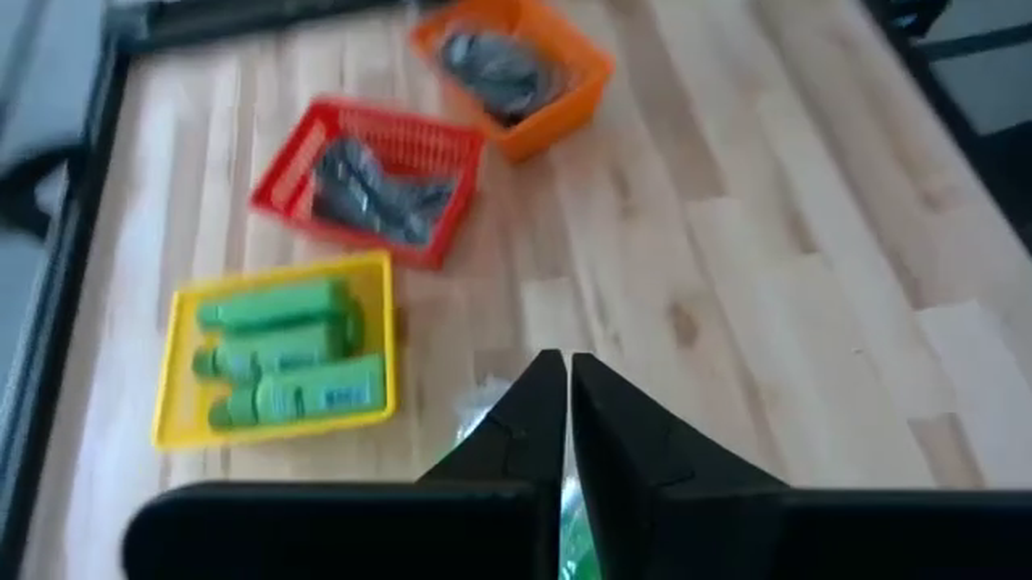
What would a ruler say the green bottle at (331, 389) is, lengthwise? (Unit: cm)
11

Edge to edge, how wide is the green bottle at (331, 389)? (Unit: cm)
3

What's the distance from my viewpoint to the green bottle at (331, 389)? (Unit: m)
0.32

